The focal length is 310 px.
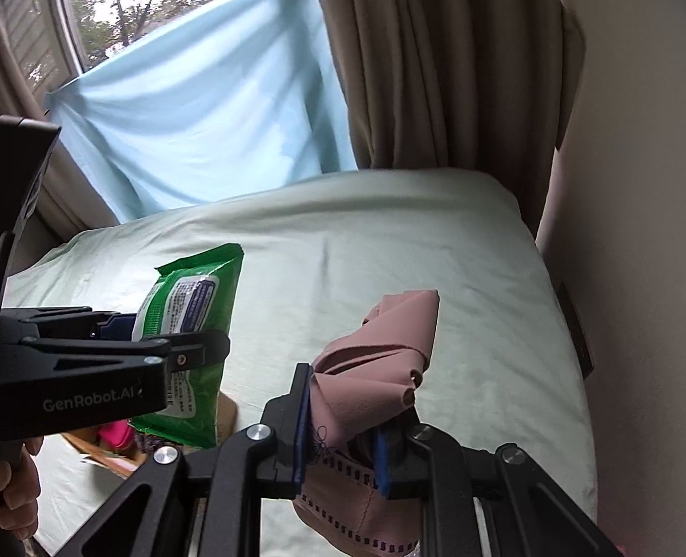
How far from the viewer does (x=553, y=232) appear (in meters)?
0.68

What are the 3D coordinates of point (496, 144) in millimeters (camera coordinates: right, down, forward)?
(409, -362, 686)

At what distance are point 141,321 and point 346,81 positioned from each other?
2.159 ft

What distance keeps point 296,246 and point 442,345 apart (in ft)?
1.18

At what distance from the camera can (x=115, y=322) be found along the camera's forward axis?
0.14 meters

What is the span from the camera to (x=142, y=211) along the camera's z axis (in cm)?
117.1

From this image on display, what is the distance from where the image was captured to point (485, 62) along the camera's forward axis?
0.54 meters

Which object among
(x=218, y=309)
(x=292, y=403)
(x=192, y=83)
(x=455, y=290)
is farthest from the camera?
(x=192, y=83)

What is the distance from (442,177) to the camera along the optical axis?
2.106ft

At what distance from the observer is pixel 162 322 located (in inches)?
5.60

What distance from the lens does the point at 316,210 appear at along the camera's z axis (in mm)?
664

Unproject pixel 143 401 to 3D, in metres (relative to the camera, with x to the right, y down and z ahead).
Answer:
(-0.069, 0.042, 0.083)

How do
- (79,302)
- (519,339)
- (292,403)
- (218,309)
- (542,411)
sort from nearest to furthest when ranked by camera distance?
(292,403) < (218,309) < (542,411) < (519,339) < (79,302)

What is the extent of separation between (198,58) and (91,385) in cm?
102.1

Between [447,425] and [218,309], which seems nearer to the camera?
[218,309]

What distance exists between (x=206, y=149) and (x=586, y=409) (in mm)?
1217

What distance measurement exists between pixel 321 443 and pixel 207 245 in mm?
697

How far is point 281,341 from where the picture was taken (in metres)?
0.48

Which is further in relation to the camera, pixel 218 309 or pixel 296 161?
pixel 296 161

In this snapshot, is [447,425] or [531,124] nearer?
[447,425]

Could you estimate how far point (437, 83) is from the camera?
0.59 meters

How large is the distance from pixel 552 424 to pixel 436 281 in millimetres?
300

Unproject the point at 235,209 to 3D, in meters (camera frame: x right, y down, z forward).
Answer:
(-0.265, -0.173, 0.711)
